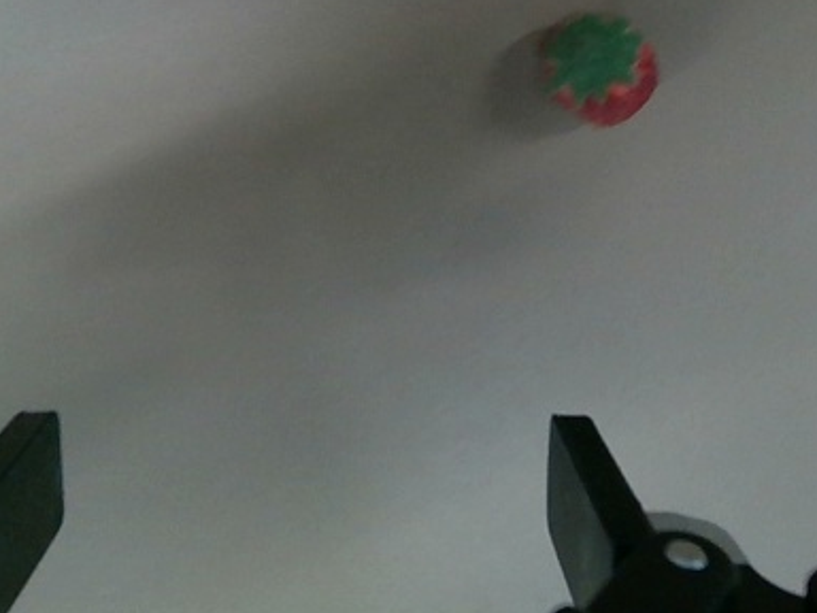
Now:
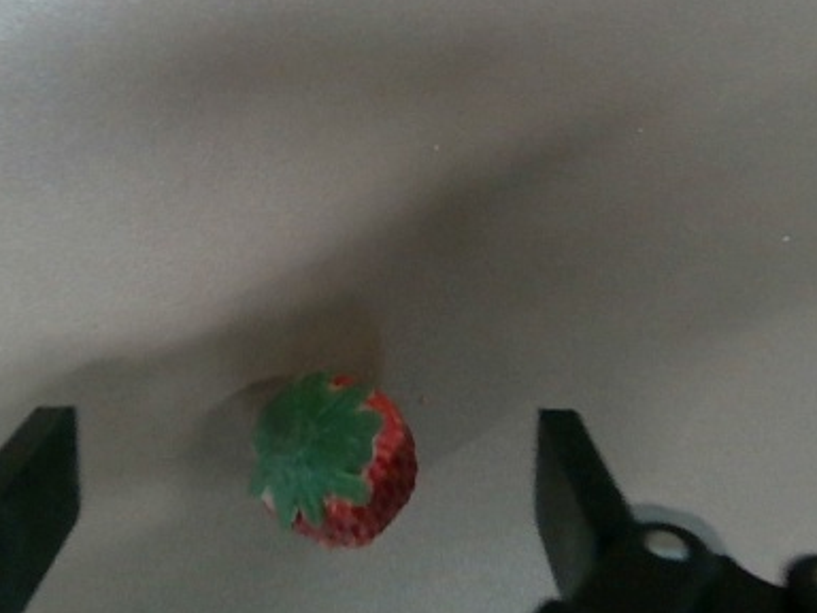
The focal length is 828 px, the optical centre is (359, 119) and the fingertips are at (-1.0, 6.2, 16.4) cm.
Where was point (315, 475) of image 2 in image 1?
[602, 70]
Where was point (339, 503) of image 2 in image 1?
[618, 86]
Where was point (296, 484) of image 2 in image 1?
[590, 75]
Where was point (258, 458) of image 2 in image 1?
[559, 65]
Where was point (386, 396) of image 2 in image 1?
[638, 28]
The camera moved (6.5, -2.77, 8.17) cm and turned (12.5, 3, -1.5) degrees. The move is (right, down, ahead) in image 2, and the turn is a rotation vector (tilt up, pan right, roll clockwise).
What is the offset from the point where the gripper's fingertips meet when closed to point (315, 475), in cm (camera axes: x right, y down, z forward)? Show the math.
In image 1: (602, 70)
Lens distortion: small
Without the rotation = (602, 70) rotated by (-12.5, -3, 1.5) degrees = (557, 257)
Shift in x = 557 − 315 = 242 px
Pixels from centre = 557 − 359 = 198 px
Depth = (focal length × move right − pixels from centre × move ahead) ÷ shift = (828 × 6.5 − 198 × 8.17) ÷ 242 = (5382 − 1617.66) ÷ 242 = 3764.34 ÷ 242 = 15.6 cm
Right of the camera = (x − centre x) × depth ÷ focal length = (315 − 359) × 15.6 ÷ 828 = -0.8 cm
Down from the camera = (y − centre y) × depth ÷ focal length = (475 − 119) × 15.6 ÷ 828 = 6.7 cm
Offset = (right, down, depth) − fingertips = (-0.8, 6.7, 15.6) − (-1.0, 6.2, 16.4) = (0.2, 0.5, -0.8) cm
Would the fingertips close on that exact spot? yes
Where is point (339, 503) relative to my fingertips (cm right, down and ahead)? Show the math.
In image 1: (618, 86)
Lens distortion: small
Without the rotation = (618, 86) rotated by (-12.5, -3, 1.5) degrees = (573, 274)
Shift in x = 573 − 339 = 234 px
Pixels from centre = 573 − 359 = 214 px
Depth = (focal length × move right − pixels from centre × move ahead) ÷ shift = (828 × 6.5 − 214 × 8.17) ÷ 234 = (5382 − 1748.38) ÷ 234 = 3633.62 ÷ 234 = 15.5 cm
Right of the camera = (x − centre x) × depth ÷ focal length = (339 − 359) × 15.5 ÷ 828 = -0.4 cm
Down from the camera = (y − centre y) × depth ÷ focal length = (503 − 119) × 15.5 ÷ 828 = 7.2 cm
Offset = (right, down, depth) − fingertips = (-0.4, 7.2, 15.5) − (-1.0, 6.2, 16.4) = (0.6, 1.0, -0.9) cm
Would the fingertips close on that exact spot? yes
